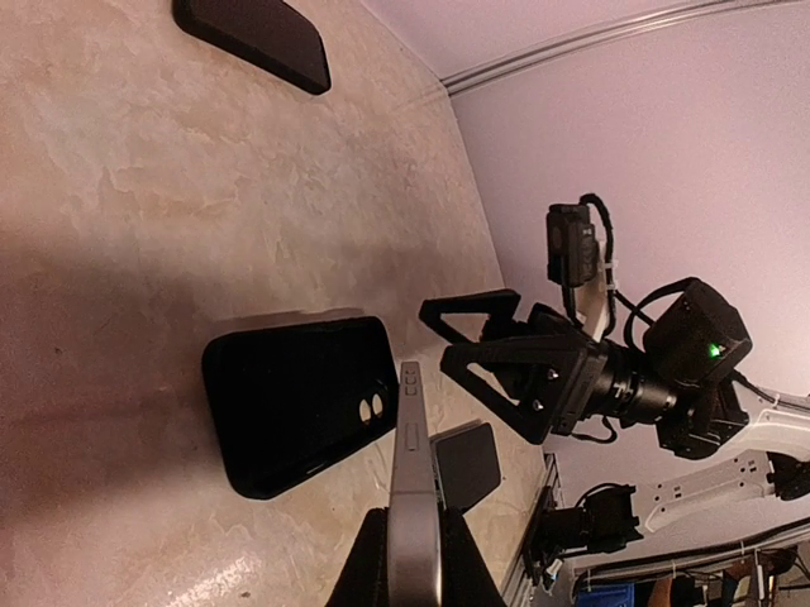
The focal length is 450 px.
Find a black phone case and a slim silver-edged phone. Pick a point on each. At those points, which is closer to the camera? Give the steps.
Black phone case: at (298, 405), depth: about 22.0 cm
Slim silver-edged phone: at (411, 493), depth: about 8.0 cm
Comparison: 8.0 < 22.0
Closer: slim silver-edged phone
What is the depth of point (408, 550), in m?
0.067
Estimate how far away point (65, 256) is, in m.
0.129
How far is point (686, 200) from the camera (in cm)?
65.2
